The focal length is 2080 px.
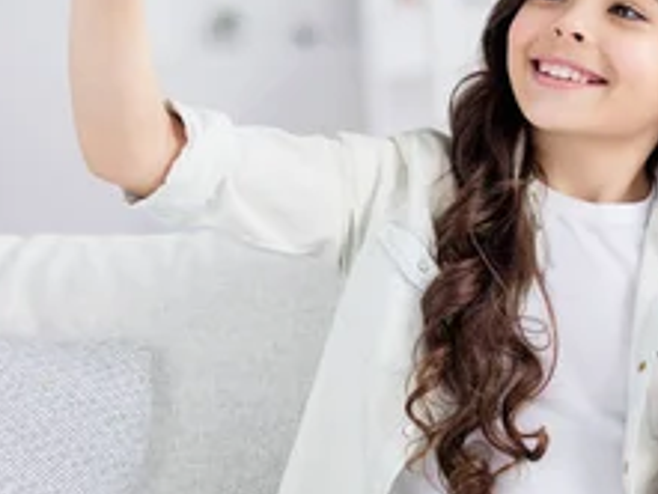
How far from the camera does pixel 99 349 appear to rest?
1.86 m

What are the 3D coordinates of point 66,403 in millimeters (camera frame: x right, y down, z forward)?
(-227, 135, 1794)

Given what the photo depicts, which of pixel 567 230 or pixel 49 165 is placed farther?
pixel 49 165

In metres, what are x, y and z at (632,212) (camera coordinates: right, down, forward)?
(0.28, -0.03, 1.90)

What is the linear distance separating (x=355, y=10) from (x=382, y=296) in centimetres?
363

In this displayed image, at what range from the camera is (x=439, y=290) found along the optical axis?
180 cm

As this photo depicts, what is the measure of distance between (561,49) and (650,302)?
0.24 m

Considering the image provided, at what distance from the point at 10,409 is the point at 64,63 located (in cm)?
353

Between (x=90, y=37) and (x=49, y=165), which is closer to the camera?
(x=90, y=37)

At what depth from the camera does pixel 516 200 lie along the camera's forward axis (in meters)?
1.86

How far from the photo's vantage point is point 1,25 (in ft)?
17.5

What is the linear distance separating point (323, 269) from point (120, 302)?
19 cm

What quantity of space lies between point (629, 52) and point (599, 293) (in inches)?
8.4

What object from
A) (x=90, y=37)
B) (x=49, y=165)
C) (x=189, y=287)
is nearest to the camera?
(x=90, y=37)

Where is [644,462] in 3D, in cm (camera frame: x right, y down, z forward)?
(27, 19, 180)

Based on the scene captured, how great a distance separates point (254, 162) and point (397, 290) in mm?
176

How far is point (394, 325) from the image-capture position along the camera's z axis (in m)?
1.81

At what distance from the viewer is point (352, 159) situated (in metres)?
1.85

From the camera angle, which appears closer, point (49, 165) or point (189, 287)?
point (189, 287)

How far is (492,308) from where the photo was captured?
70.7 inches

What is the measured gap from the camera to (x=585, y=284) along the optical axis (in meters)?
1.85

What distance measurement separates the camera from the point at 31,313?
6.46 ft

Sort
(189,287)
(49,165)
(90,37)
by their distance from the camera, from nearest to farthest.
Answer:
(90,37) < (189,287) < (49,165)
